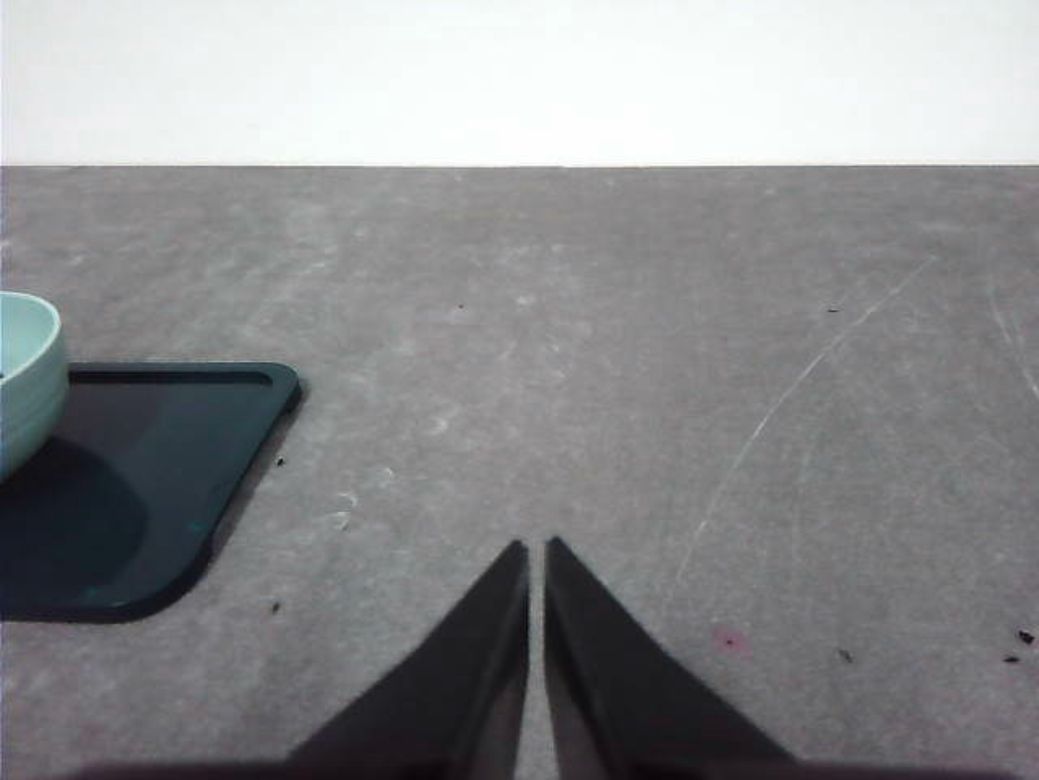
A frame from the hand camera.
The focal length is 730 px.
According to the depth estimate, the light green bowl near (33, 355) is 33.8 cm from the camera.
